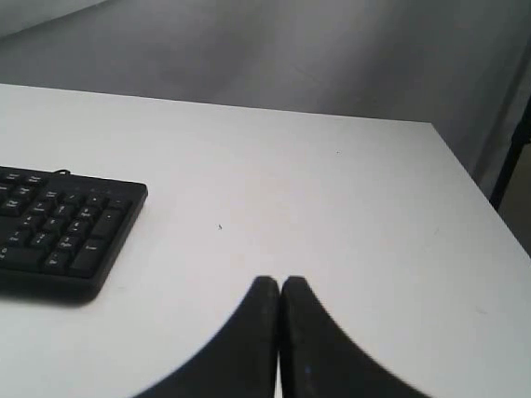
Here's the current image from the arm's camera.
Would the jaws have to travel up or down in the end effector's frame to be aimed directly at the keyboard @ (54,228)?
down
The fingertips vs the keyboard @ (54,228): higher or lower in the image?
lower
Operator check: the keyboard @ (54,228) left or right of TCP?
left
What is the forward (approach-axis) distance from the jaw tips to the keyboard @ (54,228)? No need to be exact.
23 centimetres
